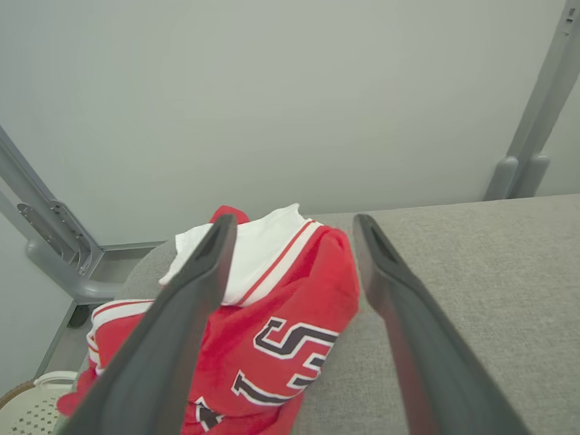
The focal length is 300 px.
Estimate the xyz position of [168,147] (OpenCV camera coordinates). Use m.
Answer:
(-0.239, -0.138, 0.568)

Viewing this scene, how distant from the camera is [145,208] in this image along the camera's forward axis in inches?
26.38

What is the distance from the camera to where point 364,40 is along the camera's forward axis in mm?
442

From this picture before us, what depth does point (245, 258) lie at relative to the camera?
0.858 feet

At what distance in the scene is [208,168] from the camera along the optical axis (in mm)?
600

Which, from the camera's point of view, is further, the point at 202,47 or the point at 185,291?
the point at 202,47

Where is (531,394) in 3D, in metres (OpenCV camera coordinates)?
(0.160, 0.117, 0.195)

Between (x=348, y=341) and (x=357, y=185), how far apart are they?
1.415 feet

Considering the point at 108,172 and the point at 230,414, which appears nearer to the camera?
the point at 230,414

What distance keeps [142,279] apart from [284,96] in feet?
1.196

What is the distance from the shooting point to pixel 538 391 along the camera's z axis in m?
0.195

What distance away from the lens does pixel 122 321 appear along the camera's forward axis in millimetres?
221

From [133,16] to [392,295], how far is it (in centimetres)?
53.4

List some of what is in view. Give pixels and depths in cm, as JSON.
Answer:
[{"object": "pale perforated basket", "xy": [15, 410], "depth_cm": 43.4}, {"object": "garment", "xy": [281, 326], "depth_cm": 18.7}]

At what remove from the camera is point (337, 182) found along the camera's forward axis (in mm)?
618

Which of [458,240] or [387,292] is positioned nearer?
[387,292]

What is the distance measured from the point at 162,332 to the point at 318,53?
1.597 ft

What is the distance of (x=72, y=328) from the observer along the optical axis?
24.90 inches
